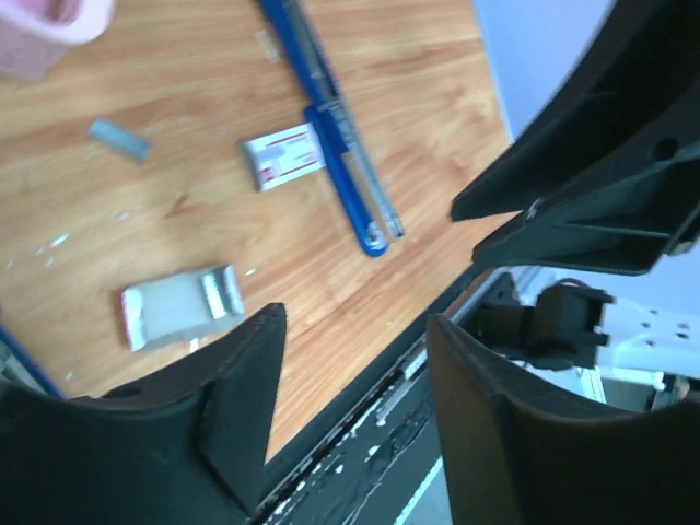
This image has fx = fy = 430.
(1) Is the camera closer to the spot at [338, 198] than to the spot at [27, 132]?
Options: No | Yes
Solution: No
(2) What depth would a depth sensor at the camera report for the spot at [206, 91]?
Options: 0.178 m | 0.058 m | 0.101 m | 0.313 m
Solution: 0.313 m
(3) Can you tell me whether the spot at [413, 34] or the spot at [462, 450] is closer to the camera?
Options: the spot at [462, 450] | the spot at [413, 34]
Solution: the spot at [462, 450]
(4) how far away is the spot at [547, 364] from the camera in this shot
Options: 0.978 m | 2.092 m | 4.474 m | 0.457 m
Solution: 0.457 m
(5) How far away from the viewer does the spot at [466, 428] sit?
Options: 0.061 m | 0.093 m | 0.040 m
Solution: 0.093 m
